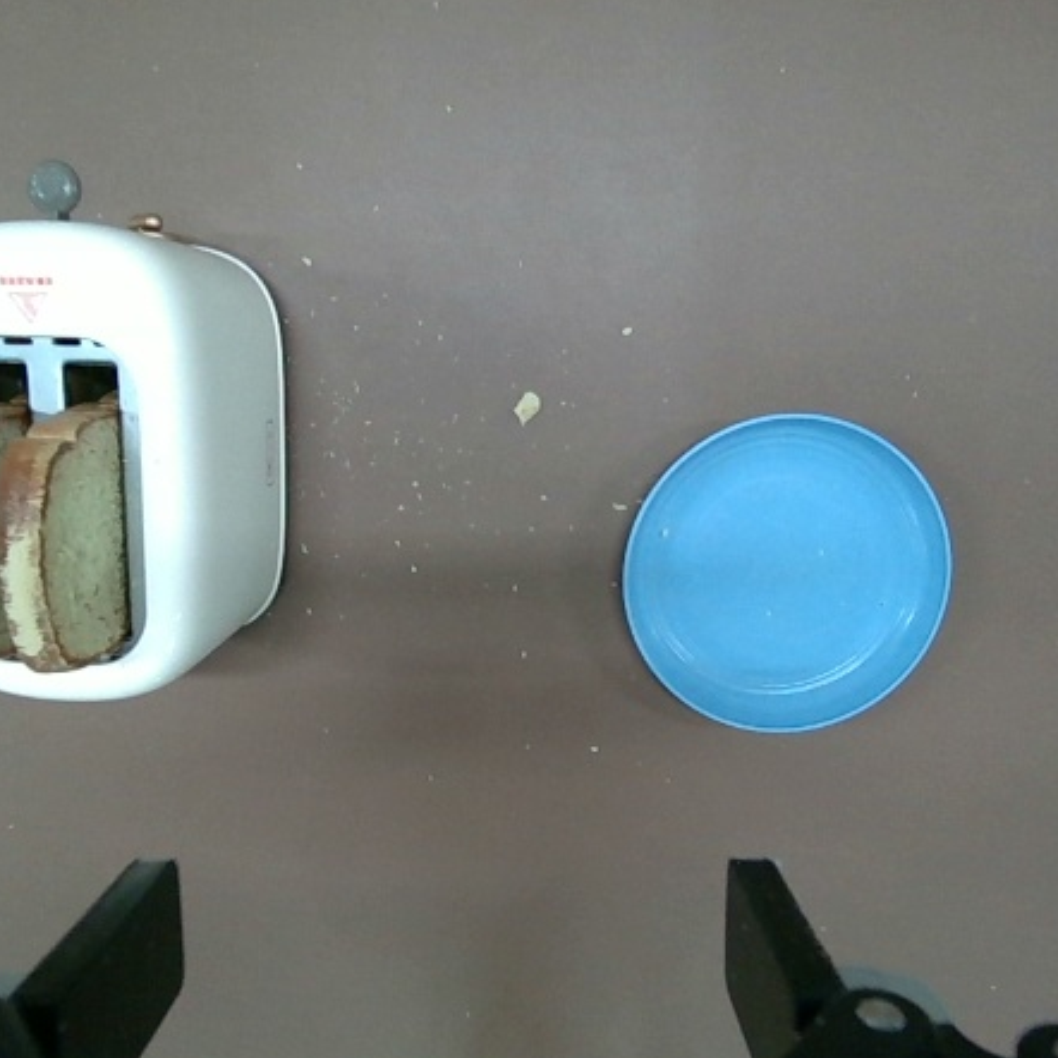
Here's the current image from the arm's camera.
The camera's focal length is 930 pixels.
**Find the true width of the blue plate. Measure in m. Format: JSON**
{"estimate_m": 0.198}

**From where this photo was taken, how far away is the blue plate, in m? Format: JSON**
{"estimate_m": 0.575}

